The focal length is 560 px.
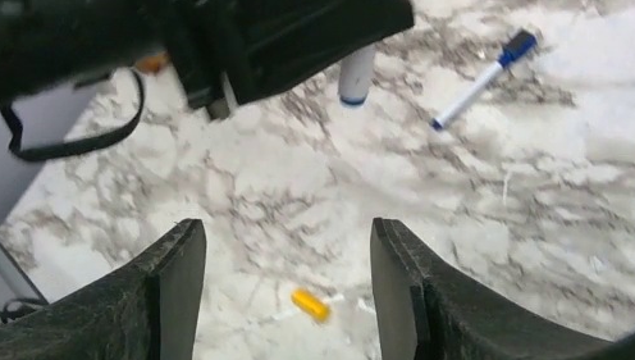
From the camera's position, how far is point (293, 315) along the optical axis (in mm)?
431

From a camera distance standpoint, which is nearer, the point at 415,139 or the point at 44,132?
the point at 415,139

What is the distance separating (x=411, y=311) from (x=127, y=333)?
0.152 feet

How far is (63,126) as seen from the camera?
2.405 ft

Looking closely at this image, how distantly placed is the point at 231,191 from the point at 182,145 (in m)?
0.100

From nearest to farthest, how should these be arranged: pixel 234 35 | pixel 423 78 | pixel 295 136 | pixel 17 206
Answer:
pixel 234 35 < pixel 423 78 < pixel 295 136 < pixel 17 206

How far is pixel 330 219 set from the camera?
454 mm

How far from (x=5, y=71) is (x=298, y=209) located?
304 millimetres

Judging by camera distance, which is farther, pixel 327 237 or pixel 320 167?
pixel 320 167

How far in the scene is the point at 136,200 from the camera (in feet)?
1.903

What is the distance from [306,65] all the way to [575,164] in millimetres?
235

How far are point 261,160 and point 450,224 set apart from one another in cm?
19.4

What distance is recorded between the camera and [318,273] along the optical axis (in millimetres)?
438

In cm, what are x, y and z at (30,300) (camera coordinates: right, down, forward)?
(-30.7, 12.8, 59.3)

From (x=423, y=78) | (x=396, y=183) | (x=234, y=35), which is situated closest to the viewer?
(x=234, y=35)

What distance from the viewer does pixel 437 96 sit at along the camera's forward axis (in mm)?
456

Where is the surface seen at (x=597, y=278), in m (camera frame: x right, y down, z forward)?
(0.171, 0.060, 0.340)

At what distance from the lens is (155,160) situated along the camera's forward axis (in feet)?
1.945

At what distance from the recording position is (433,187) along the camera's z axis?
0.421 meters

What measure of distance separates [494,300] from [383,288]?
4.2 cm

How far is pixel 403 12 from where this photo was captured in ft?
0.769

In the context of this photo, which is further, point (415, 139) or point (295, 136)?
point (295, 136)

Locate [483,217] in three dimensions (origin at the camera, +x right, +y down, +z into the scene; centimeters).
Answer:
(11.7, 2.6, 39.2)
